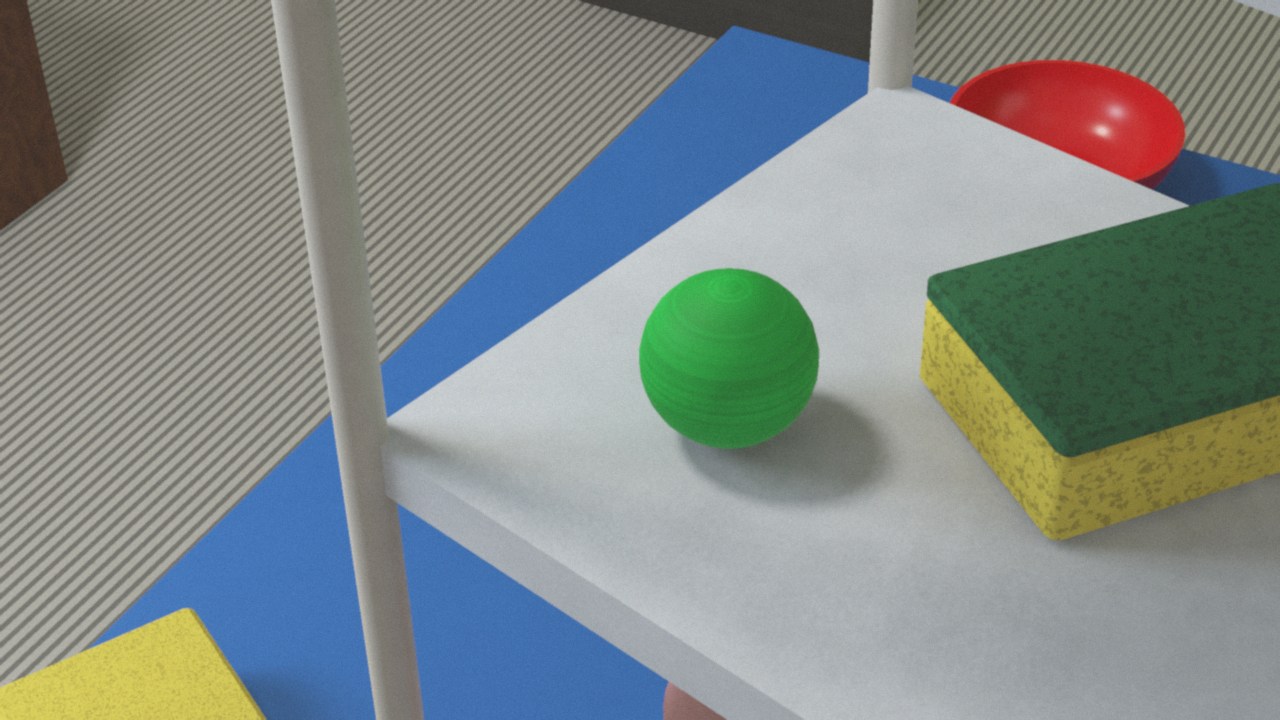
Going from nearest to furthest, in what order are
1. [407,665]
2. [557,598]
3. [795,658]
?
1. [795,658]
2. [557,598]
3. [407,665]

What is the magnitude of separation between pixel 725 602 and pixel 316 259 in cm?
11.9

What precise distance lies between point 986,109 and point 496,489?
0.562m

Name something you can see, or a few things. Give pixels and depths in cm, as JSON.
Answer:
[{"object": "ball", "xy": [729, 358], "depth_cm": 48.0}]

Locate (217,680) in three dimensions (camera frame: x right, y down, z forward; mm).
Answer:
(-142, 107, 709)

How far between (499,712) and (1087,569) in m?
0.317

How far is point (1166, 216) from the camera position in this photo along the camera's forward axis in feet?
1.720

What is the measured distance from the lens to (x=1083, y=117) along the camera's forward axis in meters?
1.009

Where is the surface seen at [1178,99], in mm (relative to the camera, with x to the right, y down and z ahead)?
(577, -279, 2265)

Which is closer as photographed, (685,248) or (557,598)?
(557,598)

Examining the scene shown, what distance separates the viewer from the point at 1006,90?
1.008m

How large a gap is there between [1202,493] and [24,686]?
40.9cm

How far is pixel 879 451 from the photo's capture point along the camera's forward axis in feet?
1.664

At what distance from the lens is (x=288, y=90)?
44.8 cm

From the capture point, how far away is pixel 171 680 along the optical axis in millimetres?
709

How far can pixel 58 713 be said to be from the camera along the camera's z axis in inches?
27.52

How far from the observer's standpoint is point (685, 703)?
1.879ft

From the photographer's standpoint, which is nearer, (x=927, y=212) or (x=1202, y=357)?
(x=1202, y=357)
